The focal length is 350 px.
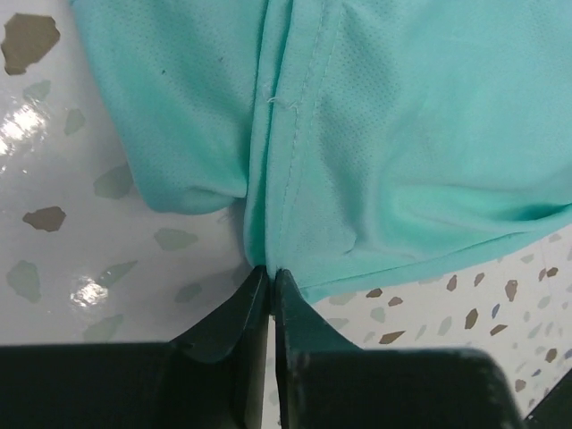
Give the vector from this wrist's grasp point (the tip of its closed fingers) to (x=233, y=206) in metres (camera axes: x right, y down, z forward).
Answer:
(-0.015, -0.029, -0.011)

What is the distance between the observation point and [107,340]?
13.3 centimetres

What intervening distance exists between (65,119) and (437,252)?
6.62 inches

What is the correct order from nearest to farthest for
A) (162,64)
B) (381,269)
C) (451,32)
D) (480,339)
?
(162,64)
(451,32)
(381,269)
(480,339)

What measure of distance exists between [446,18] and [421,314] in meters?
0.157

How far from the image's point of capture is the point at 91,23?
9.1 cm

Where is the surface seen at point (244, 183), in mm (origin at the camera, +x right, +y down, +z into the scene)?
(-17, -12, 125)

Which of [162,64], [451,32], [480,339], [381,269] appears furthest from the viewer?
[480,339]

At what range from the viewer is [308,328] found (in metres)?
0.083

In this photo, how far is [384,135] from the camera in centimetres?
12.4

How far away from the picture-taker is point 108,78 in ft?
0.313

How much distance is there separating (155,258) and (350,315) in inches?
4.13

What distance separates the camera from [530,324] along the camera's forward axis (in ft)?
0.894

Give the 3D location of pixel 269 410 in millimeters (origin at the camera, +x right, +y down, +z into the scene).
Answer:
(-4, 32, 57)

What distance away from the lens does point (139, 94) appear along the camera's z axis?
3.90 inches

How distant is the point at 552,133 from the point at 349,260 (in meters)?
0.106

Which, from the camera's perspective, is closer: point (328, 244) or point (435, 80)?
point (435, 80)

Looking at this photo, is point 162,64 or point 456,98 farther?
point 456,98

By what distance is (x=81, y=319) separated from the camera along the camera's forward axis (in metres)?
0.126

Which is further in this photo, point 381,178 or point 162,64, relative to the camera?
point 381,178

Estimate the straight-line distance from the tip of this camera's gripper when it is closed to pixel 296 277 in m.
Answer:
0.012

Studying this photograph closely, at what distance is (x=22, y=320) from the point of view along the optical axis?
0.387 ft

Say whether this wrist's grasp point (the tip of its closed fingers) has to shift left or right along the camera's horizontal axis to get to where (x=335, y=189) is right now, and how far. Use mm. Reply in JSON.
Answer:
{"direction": "right", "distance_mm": 26}

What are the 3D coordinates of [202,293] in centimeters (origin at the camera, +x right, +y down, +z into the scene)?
(-3.7, 3.1, 14.4)

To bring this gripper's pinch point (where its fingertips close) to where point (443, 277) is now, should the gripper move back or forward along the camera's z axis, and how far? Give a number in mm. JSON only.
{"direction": "forward", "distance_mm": 59}

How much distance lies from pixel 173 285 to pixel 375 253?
0.297 feet

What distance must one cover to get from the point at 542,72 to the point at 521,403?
11.79 inches
